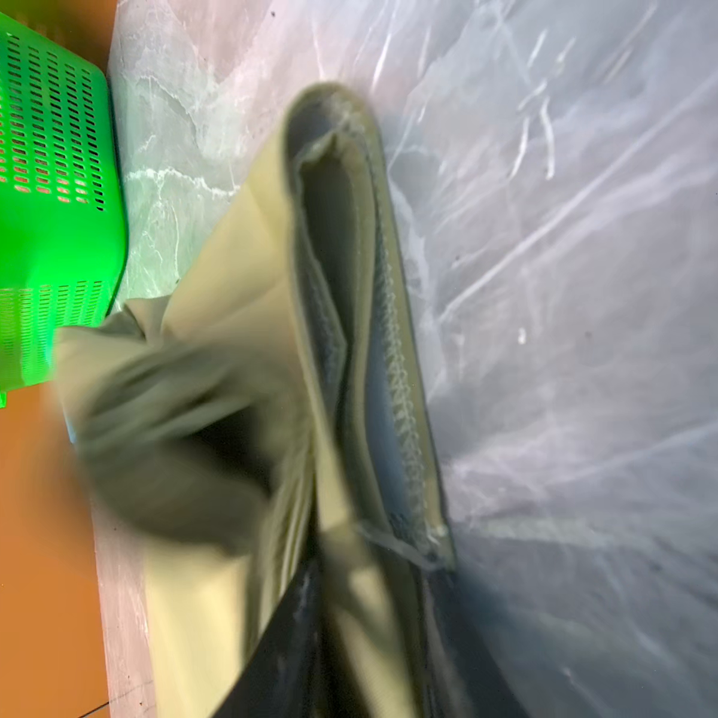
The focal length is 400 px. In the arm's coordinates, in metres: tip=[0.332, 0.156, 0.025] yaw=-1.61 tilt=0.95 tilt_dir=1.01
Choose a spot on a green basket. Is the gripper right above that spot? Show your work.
Green basket: at (38, 178)
Spot straight below the gripper: (365, 577)
Offset right in the picture: about -0.313 m
Offset up in the picture: about 0.156 m
Picture right, in the arm's axes = (cos(yaw), sin(yaw)) = (cos(-1.61), sin(-1.61)) = (-0.039, -0.999)
Picture up, in the arm's axes = (-sin(yaw), cos(yaw)) = (0.999, -0.039)
Move = offset right * picture right + offset up * picture up = -0.313 * (-0.039, -0.999) + 0.156 * (0.999, -0.039) = (0.168, 0.307) m
New position = tip + move = (0.332, 0.156) + (0.168, 0.307) = (0.500, 0.463) m
Length of the move = sqrt(0.168^2 + 0.307^2) = 0.350 m
Lined up (within 0.02 m)? 0.350 >= 0.02, so no
